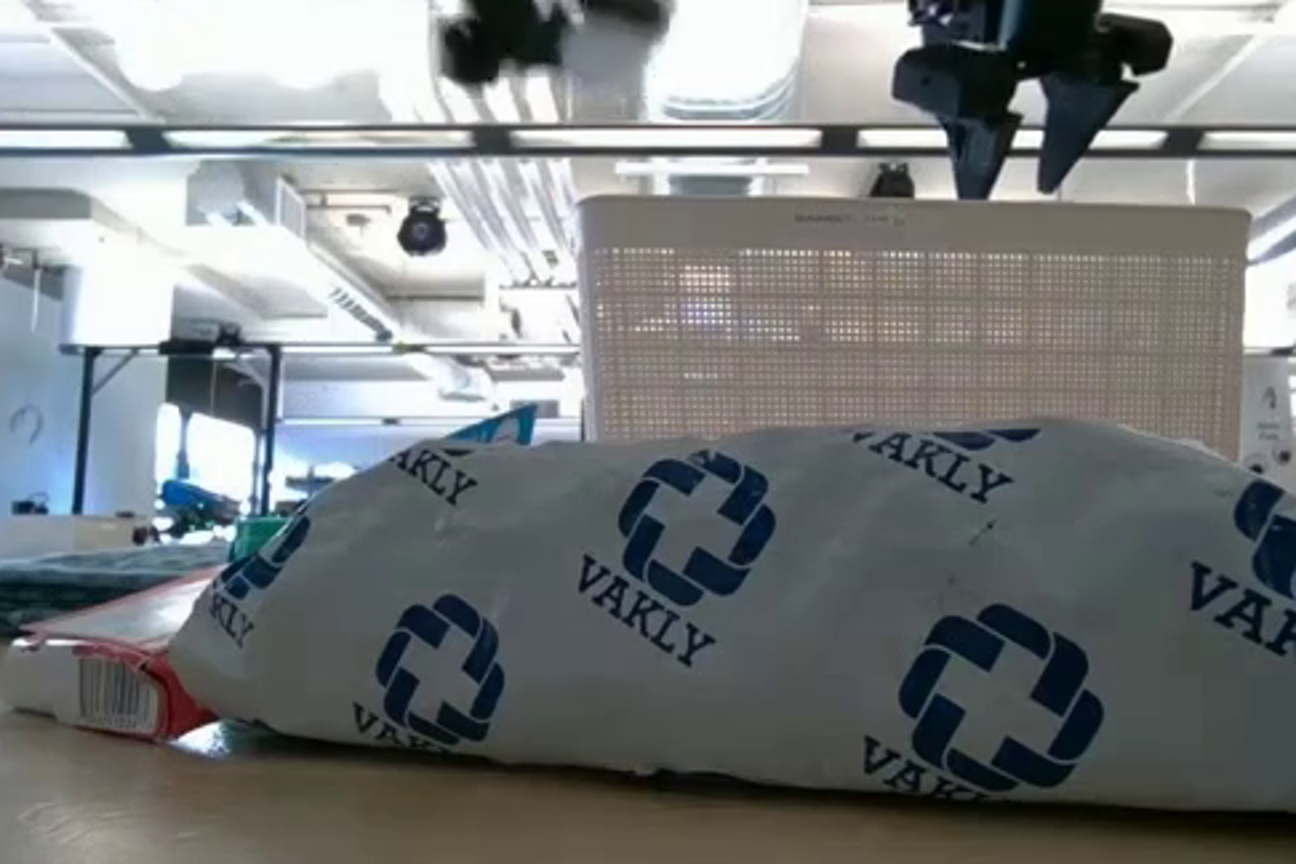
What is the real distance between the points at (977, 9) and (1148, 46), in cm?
10.7
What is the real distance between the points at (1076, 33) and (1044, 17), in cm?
2.0
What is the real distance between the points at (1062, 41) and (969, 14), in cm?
6.4
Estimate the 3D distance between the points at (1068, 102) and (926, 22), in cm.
10.9
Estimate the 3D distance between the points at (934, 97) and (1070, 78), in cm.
13.7
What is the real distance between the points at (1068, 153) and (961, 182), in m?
0.08
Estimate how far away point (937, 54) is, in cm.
46.8
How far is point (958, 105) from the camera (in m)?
0.46
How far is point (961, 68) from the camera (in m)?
0.46
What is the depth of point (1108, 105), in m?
0.53
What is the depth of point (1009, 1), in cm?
48.9
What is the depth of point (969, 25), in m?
0.52
